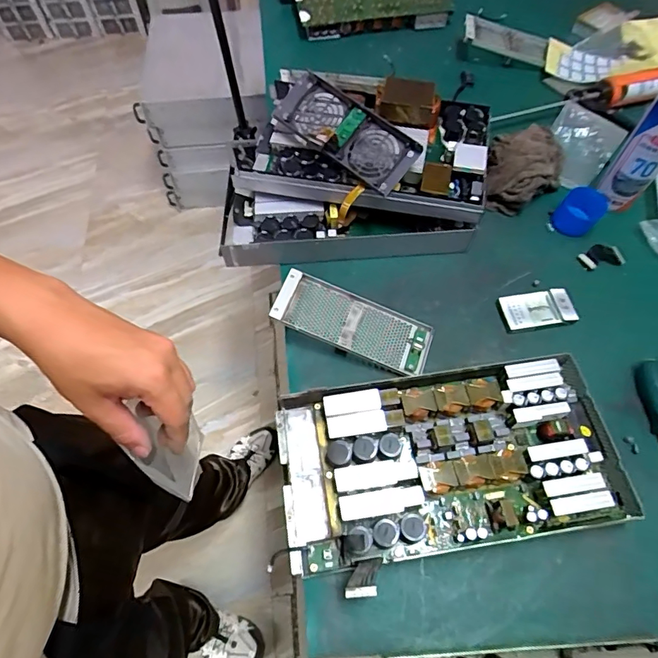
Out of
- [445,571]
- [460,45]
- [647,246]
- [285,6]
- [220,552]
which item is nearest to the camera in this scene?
[445,571]

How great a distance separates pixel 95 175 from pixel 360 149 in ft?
5.179

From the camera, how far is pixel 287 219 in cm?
72.8

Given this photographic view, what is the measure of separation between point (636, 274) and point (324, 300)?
1.601ft

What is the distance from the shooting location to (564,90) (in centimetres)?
89.4

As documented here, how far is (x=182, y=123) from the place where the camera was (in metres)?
1.496

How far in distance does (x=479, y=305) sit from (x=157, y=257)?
1327 millimetres

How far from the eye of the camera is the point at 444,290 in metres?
0.714

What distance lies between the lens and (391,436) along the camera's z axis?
1.840ft

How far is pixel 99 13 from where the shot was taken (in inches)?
86.44

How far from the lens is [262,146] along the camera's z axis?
78.0 centimetres

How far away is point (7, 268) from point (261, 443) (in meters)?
1.023

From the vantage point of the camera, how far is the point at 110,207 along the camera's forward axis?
179.9 centimetres

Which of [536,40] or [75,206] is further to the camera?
[75,206]

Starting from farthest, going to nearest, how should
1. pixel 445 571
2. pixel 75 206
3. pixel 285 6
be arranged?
1. pixel 75 206
2. pixel 285 6
3. pixel 445 571

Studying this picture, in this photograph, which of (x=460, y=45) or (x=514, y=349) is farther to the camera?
(x=460, y=45)

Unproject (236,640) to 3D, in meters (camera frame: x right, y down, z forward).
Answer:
(-0.211, 0.709, 1.050)

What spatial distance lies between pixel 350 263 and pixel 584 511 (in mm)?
460

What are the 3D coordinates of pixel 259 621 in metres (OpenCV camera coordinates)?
(-0.168, 0.711, 1.119)

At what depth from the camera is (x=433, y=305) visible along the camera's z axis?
2.311 feet

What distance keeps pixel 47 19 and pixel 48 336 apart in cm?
267.7

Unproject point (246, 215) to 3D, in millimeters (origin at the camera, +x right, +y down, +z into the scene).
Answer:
(-139, -192, 775)

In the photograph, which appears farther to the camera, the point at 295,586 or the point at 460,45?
the point at 295,586
